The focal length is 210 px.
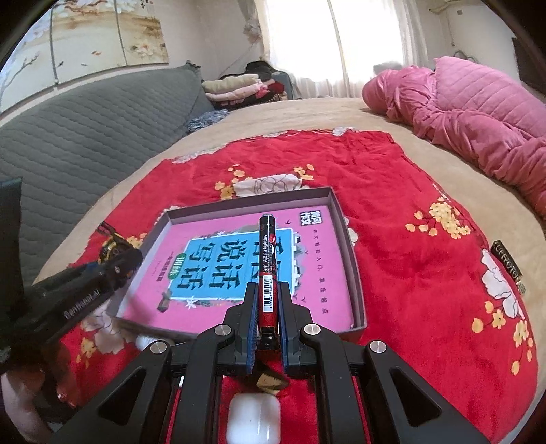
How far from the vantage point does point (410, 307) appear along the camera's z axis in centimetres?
17.2

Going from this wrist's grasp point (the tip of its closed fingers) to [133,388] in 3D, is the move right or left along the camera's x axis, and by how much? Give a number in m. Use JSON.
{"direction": "left", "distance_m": 0.044}

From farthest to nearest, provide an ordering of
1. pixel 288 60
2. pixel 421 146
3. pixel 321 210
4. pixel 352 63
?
pixel 288 60
pixel 352 63
pixel 421 146
pixel 321 210

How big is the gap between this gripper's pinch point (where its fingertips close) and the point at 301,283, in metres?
0.107

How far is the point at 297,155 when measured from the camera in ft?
1.685

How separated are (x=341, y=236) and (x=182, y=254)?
23.3 centimetres

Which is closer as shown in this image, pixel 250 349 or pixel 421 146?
pixel 250 349

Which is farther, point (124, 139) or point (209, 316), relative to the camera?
point (124, 139)

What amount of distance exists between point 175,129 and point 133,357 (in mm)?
1350

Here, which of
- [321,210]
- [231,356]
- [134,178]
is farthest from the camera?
[134,178]

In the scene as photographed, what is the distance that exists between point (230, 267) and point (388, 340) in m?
0.205

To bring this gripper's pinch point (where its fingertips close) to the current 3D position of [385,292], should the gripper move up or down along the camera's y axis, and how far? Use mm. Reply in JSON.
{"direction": "down", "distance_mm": 26}

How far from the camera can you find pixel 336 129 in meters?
0.618

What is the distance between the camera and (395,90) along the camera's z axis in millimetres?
595

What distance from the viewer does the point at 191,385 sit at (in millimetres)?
45

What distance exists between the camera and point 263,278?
11.1cm

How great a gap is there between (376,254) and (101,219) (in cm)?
70.8

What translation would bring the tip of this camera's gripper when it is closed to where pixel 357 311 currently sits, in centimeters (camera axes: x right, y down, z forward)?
(7.9, 3.4, 4.1)

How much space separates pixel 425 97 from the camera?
1.672 feet

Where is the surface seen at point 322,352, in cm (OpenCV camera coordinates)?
(1.8, 4.0, 6.1)

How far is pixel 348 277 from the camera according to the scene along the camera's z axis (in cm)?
21.0

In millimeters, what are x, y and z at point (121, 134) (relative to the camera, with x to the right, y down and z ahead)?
(-724, -489, 762)

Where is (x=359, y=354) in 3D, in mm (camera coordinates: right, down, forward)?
(33, 44, 64)

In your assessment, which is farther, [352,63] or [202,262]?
[352,63]

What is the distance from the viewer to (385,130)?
61.5 cm

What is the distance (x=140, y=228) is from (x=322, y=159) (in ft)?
1.467

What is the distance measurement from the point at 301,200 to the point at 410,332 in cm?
24.5
